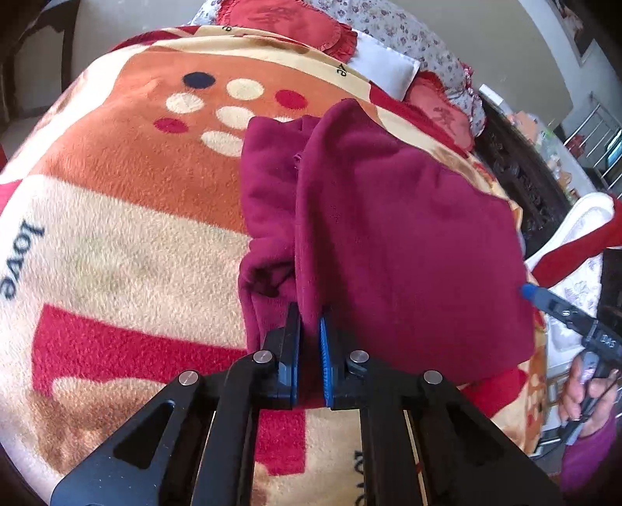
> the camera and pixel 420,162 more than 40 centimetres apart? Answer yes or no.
No
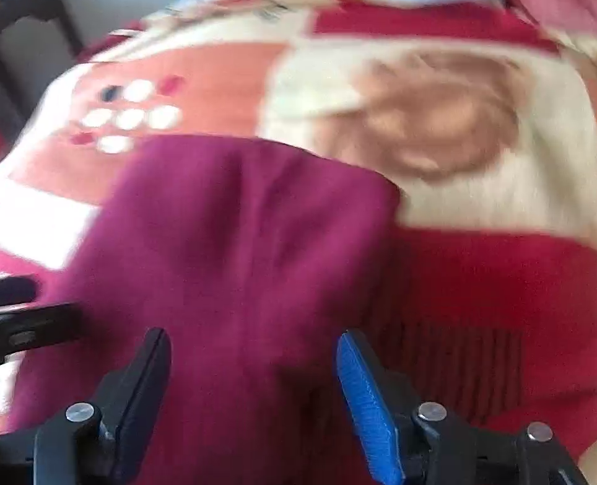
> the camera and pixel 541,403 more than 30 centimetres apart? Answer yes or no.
No
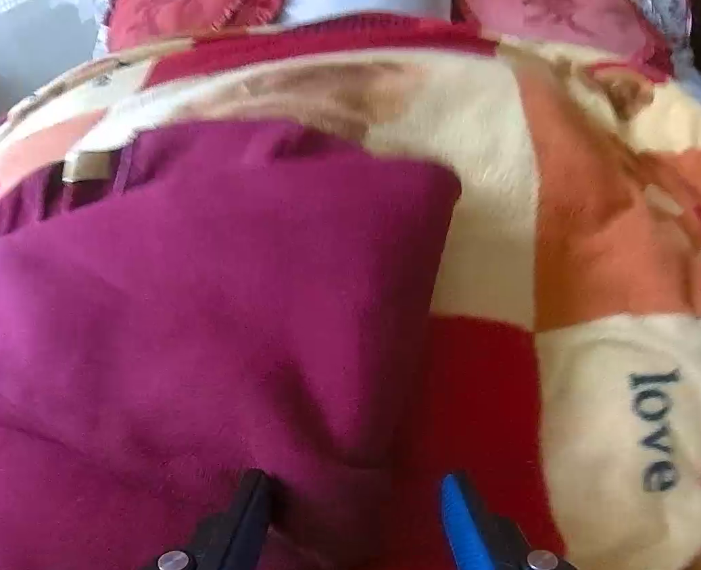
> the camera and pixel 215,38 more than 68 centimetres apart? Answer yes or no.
No
